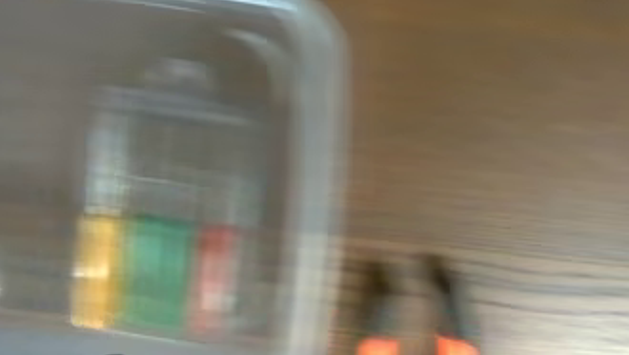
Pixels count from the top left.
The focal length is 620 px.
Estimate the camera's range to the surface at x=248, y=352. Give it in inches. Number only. 12.6
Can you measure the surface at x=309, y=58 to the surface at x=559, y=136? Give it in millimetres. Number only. 121
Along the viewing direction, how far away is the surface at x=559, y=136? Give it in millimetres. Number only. 277
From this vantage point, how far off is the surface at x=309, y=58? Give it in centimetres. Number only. 27.9
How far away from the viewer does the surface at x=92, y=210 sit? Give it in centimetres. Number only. 30.8
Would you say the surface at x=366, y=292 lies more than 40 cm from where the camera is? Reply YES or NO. NO
